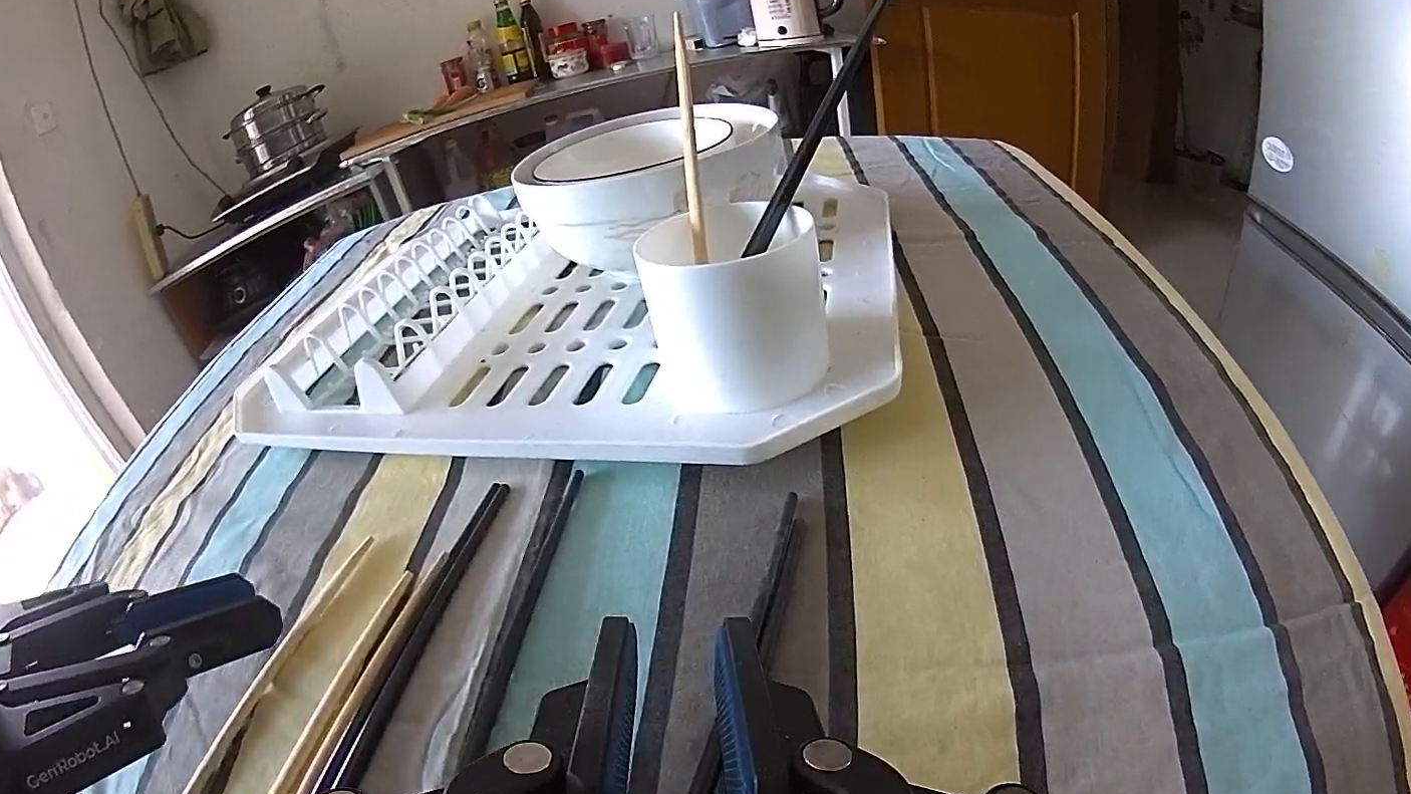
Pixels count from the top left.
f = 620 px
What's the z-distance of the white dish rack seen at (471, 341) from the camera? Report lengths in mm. 323 mm
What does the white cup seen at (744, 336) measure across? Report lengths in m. 0.06 m
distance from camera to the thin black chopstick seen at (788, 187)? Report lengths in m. 0.22 m
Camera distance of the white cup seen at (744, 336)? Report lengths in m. 0.21 m
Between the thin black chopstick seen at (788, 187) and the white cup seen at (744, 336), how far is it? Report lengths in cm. 7 cm
